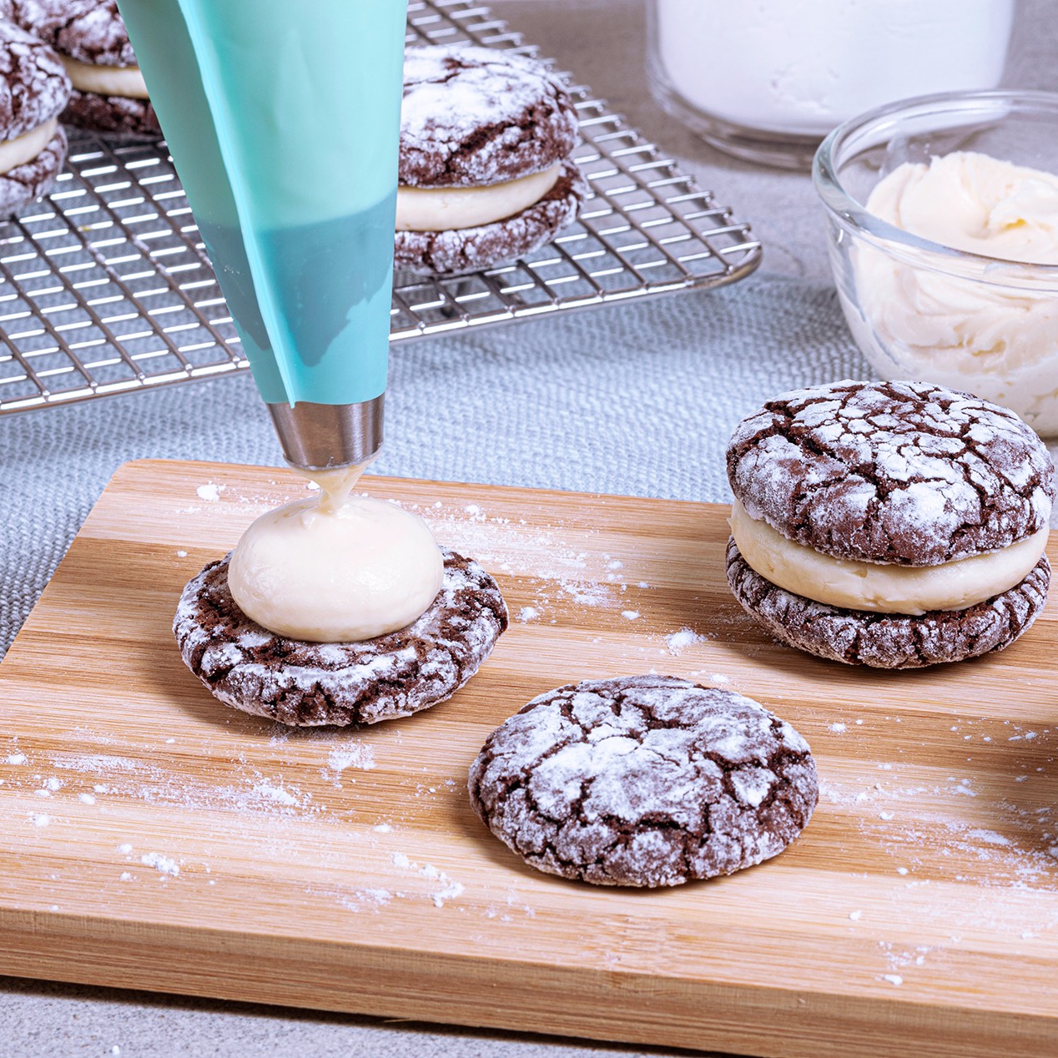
Prompt: How far into the scene is the cream cheese frosting filling located at 877,575, counting from the camera? No need to be exact.
Response: 0.49 metres.

Prompt: Along the viewing direction, how far away is the chocolate crinkle sandwich cookie located at 645,781? No need to be exact.
Response: 0.44 metres.

Prompt: How much does the cream cheese frosting filling located at 877,575 measure along its longest side? No need to be exact.
Response: 0.05 metres.

Prompt: If you stretched a string from the metal piping tip located at 328,432 straight to the cream cheese frosting filling located at 877,575, how long would it be? No need to be exact.
Response: 0.11 metres.

